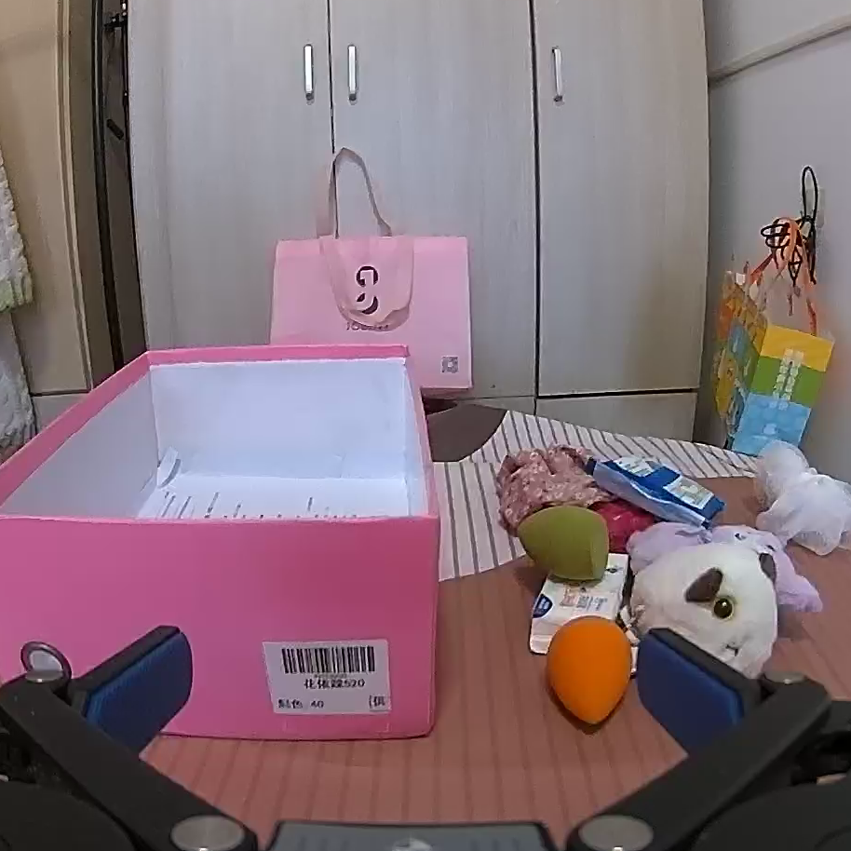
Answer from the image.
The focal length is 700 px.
### The left gripper takes the green sponge seen at (567, 541) and the right gripper takes the pink box seen at (247, 499), both held across their width. Which gripper is closed further, left arm or right arm?
Left arm

### Suppose you set the green sponge seen at (567, 541) and the pink box seen at (247, 499) one over the other. Which one could fully conceal the other beneath it, the green sponge seen at (567, 541) or the pink box seen at (247, 499)?
The pink box

### Would the NumPy slice img[:, :img.shape[1] // 2] include the green sponge seen at (567, 541)?
No

